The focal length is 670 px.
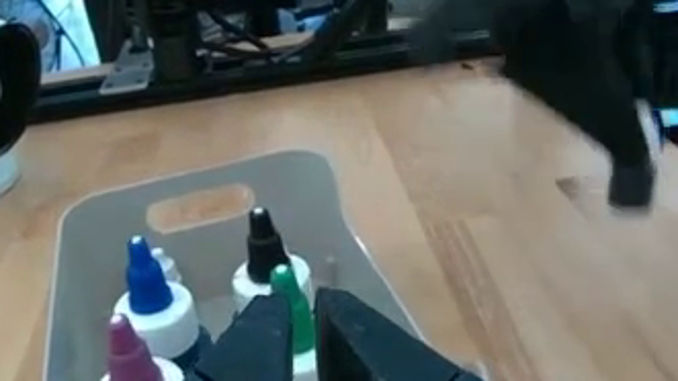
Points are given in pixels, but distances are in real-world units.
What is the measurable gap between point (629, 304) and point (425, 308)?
0.101 m

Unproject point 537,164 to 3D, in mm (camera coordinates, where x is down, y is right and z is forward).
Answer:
(-18, 138, 498)

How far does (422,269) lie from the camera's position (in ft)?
1.310

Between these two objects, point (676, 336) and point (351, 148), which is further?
point (351, 148)

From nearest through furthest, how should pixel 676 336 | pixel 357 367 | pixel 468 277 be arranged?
pixel 357 367 < pixel 676 336 < pixel 468 277

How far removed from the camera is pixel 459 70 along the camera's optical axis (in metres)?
0.675

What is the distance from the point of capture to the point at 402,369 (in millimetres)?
78

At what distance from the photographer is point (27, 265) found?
0.432 metres

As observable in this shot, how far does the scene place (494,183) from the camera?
479 millimetres

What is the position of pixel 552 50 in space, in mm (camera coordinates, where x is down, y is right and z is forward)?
(-62, 92, 310)

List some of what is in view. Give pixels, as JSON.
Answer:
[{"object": "tray", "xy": [187, 216]}]

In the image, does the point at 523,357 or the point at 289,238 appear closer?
the point at 523,357

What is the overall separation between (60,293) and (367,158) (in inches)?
11.70

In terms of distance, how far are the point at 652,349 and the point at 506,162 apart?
197mm

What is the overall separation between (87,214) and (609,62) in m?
0.255

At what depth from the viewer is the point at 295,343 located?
19.2 centimetres

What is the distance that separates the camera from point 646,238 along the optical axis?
1.349 feet

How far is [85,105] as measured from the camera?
2.180 feet
